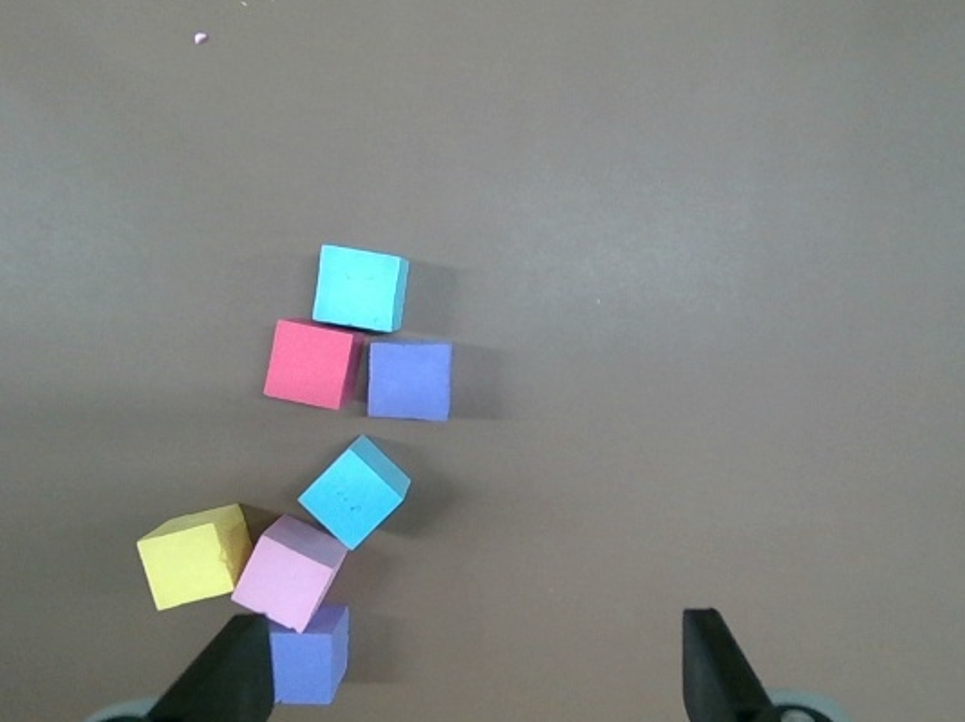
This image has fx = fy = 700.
lateral correction for the light blue block at [362, 286] ... left
remaining stroke from the fingertips to the light blue block at [362, 286] (inches) ... 15.1
claw tip to the pink block at [293, 565] distance (inches) ... 17.1
